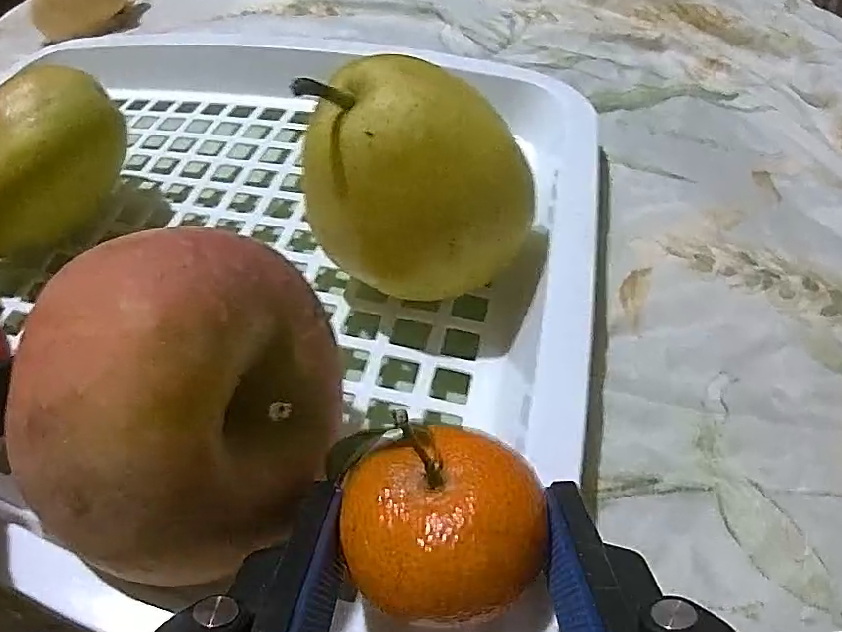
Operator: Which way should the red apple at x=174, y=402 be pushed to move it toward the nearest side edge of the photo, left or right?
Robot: left
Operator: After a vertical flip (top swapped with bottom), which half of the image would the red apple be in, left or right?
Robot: left
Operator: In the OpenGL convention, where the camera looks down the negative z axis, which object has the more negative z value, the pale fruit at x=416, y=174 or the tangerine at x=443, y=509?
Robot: the pale fruit
